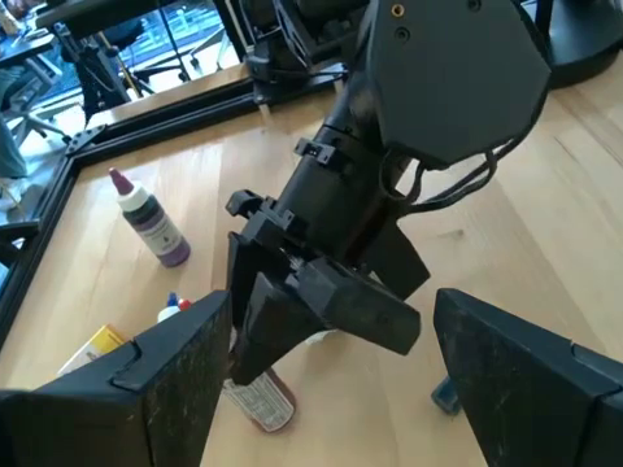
How far from the camera would you say the surface at (221,326) is in cm? Digits only.
9.3
How far from the camera would you say the surface at (519,443) is in cm? Digits only.
7.6
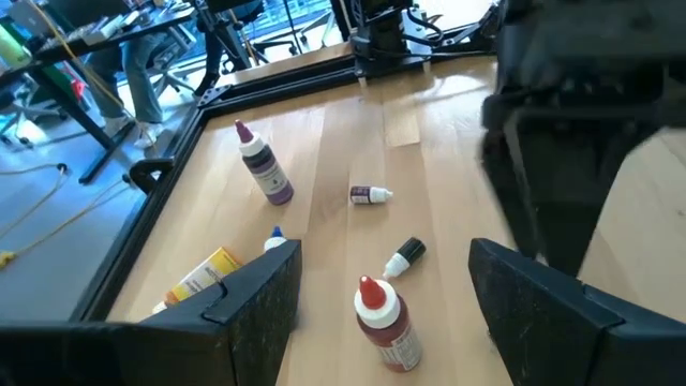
How far from the camera would you say the surface at (57,284) is in cm? Digits only.
194.8
How far from the camera would you say the surface at (38,212) is in cm? Digits only.
256.8
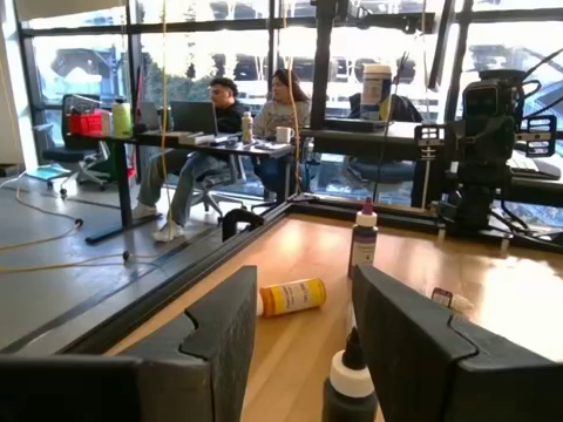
How far from the camera would you say the surface at (511,291) is in cm? Digits only.
53.8
How far from the camera would you say the surface at (447,335) is in cm? Digits only.
6.6
